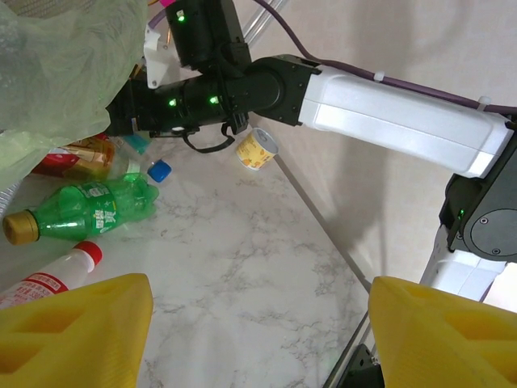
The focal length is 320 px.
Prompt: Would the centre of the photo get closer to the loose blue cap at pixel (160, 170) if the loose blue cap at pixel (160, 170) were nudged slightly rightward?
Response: Yes.

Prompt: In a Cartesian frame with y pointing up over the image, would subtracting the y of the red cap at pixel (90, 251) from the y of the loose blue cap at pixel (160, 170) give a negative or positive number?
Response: Positive.

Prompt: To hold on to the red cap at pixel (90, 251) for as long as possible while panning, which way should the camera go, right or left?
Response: Left.

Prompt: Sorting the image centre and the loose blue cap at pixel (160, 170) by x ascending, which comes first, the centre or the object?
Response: The object.

